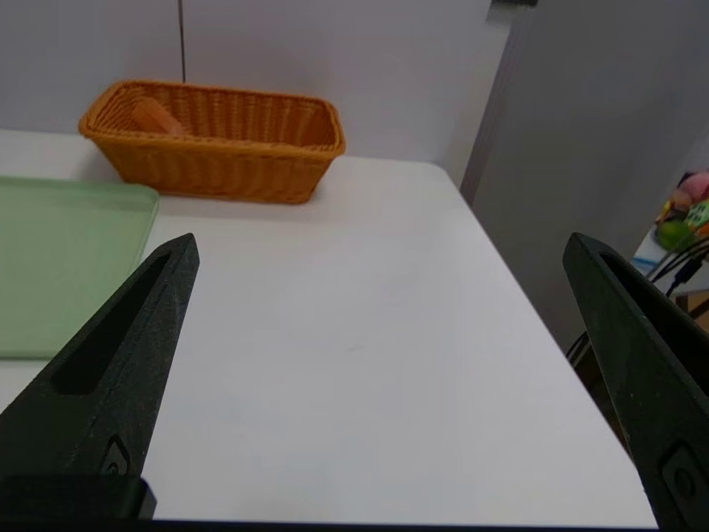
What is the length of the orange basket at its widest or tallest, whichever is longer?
around 27.1 centimetres

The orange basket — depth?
around 54.3 centimetres

